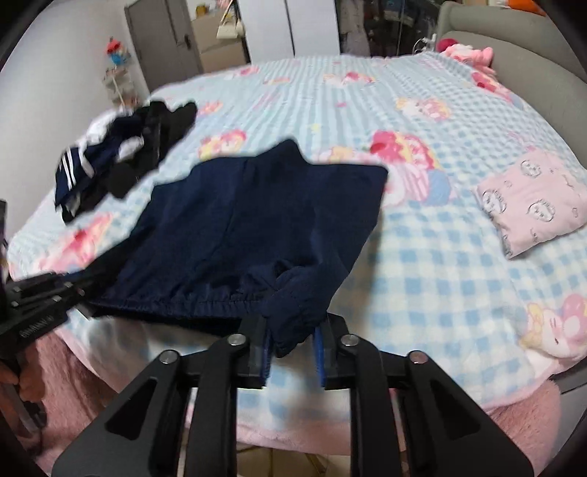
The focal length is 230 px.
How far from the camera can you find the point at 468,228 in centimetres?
18.6

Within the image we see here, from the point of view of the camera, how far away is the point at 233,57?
151.2cm

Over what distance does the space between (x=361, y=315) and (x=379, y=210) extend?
11.3 centimetres

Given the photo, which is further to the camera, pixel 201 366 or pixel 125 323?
pixel 125 323

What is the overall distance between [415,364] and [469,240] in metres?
0.184

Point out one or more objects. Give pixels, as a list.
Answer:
- small folded cloth [536, 206]

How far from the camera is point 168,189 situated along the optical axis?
0.307 metres

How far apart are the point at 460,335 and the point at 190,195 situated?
327mm

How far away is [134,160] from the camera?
37.7cm

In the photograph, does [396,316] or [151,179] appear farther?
[151,179]

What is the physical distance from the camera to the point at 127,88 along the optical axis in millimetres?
1589

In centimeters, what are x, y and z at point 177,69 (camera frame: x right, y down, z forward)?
(-133.6, -198.0, 182.0)

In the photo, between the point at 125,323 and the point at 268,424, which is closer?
the point at 268,424

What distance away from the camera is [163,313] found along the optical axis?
6.54 inches

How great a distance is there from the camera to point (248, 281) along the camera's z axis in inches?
7.06

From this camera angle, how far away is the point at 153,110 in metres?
0.569

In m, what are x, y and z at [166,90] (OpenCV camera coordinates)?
(-0.820, -0.974, 1.061)

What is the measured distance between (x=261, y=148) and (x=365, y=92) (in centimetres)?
41.2
